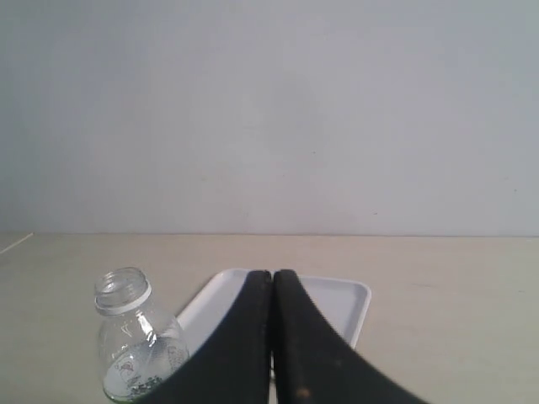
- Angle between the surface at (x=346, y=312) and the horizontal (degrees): 0
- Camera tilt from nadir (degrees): 65
